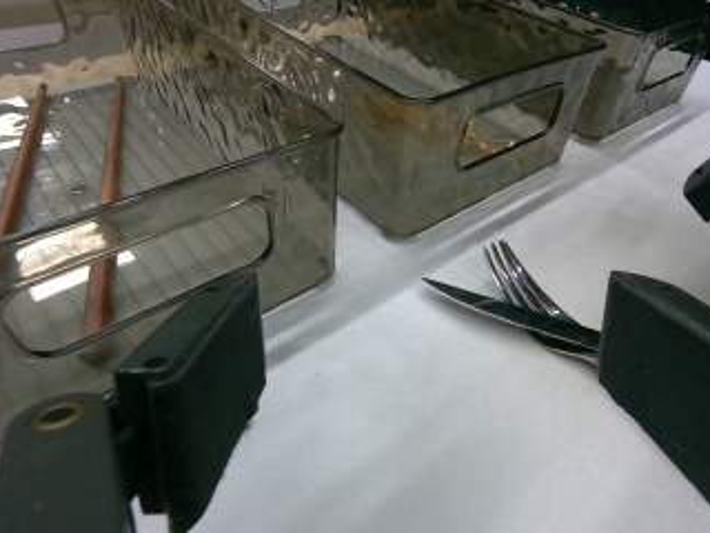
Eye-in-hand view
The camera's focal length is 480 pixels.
the surface at <453, 403> depth estimate:
181 millimeters
the surface at <500, 509> distance to camera:
152 millimeters
farther item, the surface at <427, 376> vs the surface at <61, 92>:
the surface at <61, 92>
depth to the surface at <435, 398>:
182 millimeters
the surface at <61, 92> / the surface at <404, 418> distance:
325 millimeters
